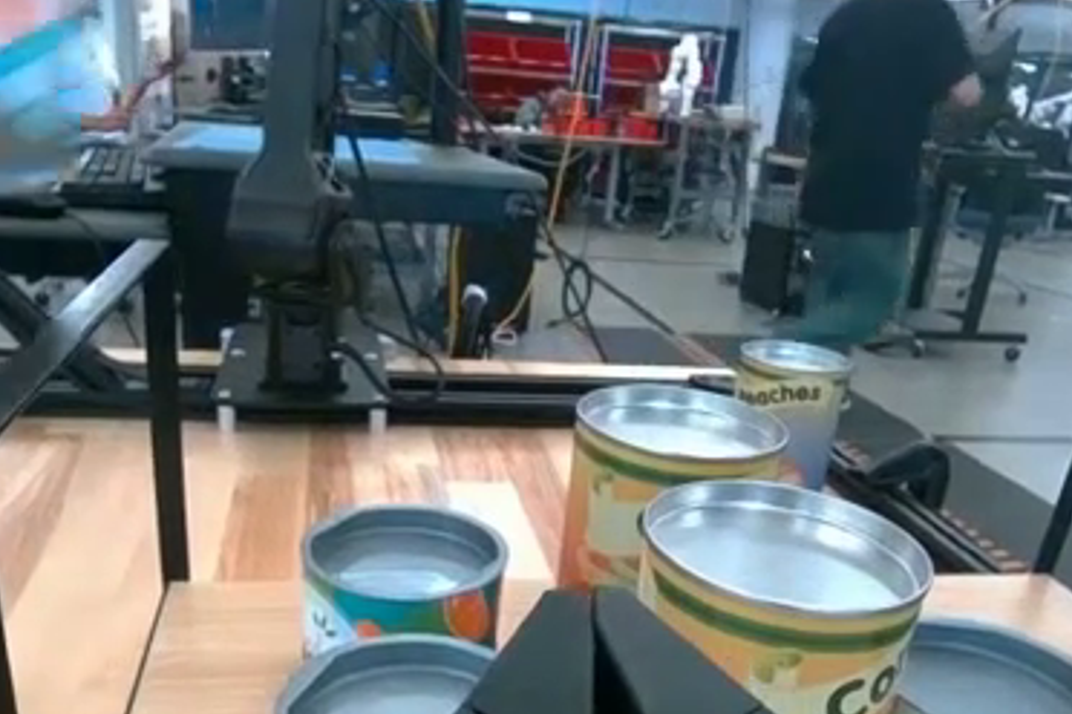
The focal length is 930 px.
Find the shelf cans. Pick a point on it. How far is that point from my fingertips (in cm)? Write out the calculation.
Where the fingertips would meet: at (575, 631), depth: about 10.9 cm
Shelf cans: at (776, 600), depth: about 20.4 cm
Ahead = object depth - fingertip depth = 20.4 - 10.9 = 9.5 cm
Right of the fingertips: about 5.3 cm
Down from the fingertips: about 0.9 cm
Distance = sqrt(ahead^2 + right^2 + down^2) = sqrt(9.5^2 + 5.3^2 + 0.9^2) = 10.9 cm
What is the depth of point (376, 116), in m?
1.614
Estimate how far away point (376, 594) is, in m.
0.277
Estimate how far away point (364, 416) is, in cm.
70.1
